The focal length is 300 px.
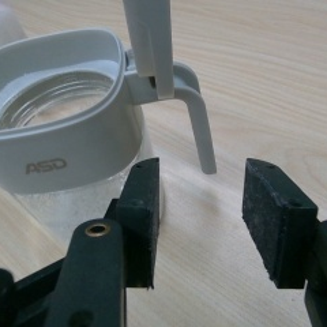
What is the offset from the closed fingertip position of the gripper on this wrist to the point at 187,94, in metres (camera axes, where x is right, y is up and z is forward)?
(-0.003, 0.037, 0.021)

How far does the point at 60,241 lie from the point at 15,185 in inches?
3.00

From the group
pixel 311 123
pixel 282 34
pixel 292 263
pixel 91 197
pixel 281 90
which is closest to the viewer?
pixel 292 263

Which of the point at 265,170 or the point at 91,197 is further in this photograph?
the point at 91,197

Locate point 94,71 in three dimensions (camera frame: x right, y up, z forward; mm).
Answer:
(-37, 50, 161)

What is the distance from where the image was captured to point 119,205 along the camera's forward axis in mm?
73

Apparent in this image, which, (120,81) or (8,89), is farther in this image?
(8,89)

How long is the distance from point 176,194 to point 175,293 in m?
0.066

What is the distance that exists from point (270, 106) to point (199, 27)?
160 millimetres

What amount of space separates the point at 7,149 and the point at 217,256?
123 mm

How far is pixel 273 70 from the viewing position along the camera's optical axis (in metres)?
0.276

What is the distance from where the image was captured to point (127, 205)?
0.239ft

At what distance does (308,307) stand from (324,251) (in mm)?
17

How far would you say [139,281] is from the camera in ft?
0.249

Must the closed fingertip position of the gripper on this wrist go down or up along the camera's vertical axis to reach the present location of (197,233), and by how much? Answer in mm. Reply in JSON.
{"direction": "down", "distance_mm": 37}

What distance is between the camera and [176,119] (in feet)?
0.831

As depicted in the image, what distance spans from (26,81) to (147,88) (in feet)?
0.259

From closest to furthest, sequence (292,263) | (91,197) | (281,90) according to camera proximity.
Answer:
(292,263)
(91,197)
(281,90)

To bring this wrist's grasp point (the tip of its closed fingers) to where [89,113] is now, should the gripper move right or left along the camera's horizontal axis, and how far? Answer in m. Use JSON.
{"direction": "left", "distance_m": 0.041}

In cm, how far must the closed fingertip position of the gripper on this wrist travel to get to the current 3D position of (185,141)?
12.6

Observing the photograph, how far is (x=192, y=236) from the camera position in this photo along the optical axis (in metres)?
0.182

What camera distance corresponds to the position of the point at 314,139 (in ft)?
0.704

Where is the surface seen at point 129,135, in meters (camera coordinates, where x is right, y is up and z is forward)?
(-0.015, 0.013, 0.134)

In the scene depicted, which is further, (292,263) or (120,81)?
(120,81)

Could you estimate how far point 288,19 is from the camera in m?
0.331

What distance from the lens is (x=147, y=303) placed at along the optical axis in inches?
6.35

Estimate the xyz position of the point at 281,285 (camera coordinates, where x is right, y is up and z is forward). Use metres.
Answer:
(0.031, -0.032, 0.077)
